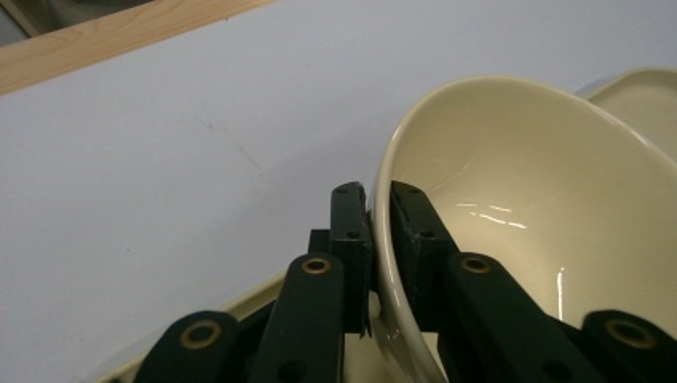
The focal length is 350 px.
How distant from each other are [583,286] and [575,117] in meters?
0.057

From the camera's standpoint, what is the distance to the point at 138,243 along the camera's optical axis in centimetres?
17.1

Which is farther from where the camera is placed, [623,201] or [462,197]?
[462,197]

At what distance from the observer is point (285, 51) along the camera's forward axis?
0.798 feet

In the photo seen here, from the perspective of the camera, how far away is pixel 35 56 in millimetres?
275

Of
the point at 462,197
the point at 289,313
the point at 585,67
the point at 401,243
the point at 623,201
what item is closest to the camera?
the point at 289,313

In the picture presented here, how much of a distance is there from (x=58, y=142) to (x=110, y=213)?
6.7cm

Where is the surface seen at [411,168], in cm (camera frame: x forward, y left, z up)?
(13.0, -2.7, 0.9)

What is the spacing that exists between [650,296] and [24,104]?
0.326 meters

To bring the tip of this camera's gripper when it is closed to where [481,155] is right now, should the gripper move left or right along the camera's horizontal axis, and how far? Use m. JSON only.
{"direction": "right", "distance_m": 0.046}

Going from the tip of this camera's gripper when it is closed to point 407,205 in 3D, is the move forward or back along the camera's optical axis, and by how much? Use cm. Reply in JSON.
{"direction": "back", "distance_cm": 2.7}

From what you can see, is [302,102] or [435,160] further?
[302,102]

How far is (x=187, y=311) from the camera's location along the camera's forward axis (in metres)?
0.153

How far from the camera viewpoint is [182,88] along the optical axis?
0.741ft

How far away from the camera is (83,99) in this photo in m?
0.221

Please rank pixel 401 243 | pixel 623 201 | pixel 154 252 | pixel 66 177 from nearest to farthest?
pixel 401 243 → pixel 623 201 → pixel 154 252 → pixel 66 177

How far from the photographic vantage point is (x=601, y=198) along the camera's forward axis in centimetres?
11.6

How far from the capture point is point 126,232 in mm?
174

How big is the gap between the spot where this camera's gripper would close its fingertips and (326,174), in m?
0.080

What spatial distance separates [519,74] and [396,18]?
0.325ft

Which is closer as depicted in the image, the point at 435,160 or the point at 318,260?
the point at 318,260

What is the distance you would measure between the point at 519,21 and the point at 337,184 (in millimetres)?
200

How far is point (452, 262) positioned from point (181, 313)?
0.132m

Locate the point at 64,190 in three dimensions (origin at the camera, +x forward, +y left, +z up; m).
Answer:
(0.186, 0.149, 0.001)

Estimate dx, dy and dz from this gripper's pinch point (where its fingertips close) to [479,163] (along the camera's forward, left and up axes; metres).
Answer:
(0.023, -0.046, 0.019)

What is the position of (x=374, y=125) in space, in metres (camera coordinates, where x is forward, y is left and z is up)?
(0.208, -0.021, 0.040)

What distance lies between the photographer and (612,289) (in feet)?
0.354
